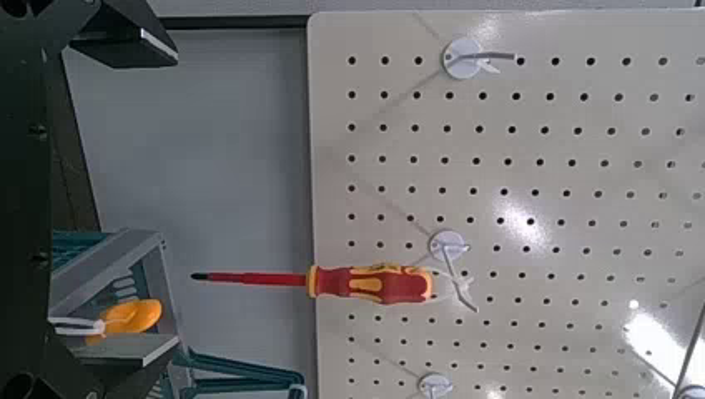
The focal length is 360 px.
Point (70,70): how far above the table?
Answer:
Relative to the table, the height of point (70,70) is 0.0cm.
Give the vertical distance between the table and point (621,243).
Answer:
Point (621,243) is 3.0cm above the table.
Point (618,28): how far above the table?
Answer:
Measured up from the table, point (618,28) is at 3.1cm.
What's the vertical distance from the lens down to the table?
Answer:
The camera is 36.6cm above the table.
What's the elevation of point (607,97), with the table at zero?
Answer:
Measured up from the table, point (607,97) is at 3.1cm.
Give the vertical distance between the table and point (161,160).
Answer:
Relative to the table, the height of point (161,160) is 0.0cm.
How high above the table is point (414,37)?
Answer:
Measured up from the table, point (414,37) is at 3.0cm.
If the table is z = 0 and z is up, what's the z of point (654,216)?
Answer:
Relative to the table, the height of point (654,216) is 3.0cm.
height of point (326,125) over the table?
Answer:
Relative to the table, the height of point (326,125) is 2.9cm.
